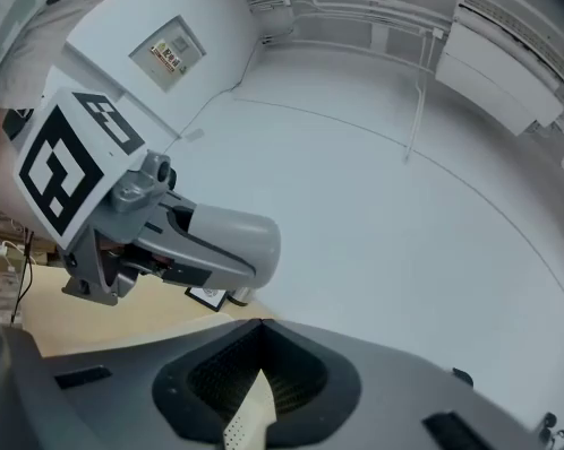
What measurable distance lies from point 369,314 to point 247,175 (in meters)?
1.215

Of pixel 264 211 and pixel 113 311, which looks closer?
pixel 113 311

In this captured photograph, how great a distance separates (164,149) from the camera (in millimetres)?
1344

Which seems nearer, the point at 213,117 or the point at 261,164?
the point at 261,164

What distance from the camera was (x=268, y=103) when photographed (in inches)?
55.25

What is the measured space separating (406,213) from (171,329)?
4.189 ft

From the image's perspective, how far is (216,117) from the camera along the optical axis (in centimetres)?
151.2

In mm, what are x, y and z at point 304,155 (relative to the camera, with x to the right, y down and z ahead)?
(163, -496, 1190)

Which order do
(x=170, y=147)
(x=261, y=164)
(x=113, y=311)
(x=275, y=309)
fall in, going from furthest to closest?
(x=170, y=147), (x=261, y=164), (x=275, y=309), (x=113, y=311)

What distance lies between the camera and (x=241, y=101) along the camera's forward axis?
1501mm

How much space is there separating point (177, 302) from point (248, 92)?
195.1 centimetres

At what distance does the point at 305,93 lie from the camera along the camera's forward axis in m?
1.346

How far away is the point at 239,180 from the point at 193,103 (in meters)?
1.021

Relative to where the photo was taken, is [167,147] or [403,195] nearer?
[403,195]

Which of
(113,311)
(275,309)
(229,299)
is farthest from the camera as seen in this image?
(275,309)

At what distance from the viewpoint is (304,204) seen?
1098 mm

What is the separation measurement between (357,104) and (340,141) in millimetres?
431

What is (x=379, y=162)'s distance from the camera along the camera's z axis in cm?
106.3

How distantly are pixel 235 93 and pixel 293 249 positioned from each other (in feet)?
5.764

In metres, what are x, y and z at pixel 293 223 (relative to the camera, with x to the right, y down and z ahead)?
(0.075, -0.011, 1.078)

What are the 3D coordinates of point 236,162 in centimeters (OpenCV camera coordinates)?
(-35.6, -50.7, 129.6)

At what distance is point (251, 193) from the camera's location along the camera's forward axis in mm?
1192

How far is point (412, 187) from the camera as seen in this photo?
978 mm
